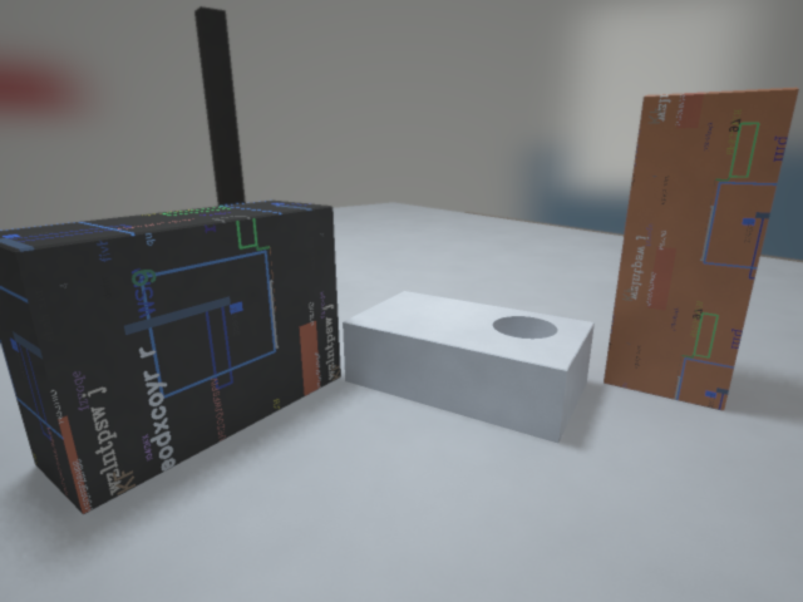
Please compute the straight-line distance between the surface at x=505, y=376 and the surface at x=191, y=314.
~14.1 cm

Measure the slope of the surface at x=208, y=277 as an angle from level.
~90 deg

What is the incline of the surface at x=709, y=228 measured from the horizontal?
~90 deg

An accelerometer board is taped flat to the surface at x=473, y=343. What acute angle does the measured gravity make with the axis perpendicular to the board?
~1 deg

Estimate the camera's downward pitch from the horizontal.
~18 deg

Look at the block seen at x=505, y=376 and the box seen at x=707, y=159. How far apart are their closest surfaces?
~0.9 cm

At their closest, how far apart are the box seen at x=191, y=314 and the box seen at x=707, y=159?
~15.1 cm

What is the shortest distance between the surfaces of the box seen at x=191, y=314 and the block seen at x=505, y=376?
~0.5 cm

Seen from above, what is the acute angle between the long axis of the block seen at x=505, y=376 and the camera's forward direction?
~59 deg

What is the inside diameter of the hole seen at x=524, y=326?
~3.4 cm

